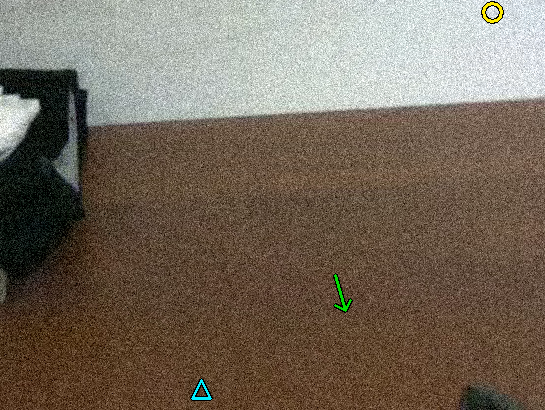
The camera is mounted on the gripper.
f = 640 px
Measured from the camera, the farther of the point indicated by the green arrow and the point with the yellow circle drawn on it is the point with the yellow circle drawn on it.
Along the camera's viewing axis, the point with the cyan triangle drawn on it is 328 mm out.
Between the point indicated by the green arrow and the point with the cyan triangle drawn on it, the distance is 104 mm.
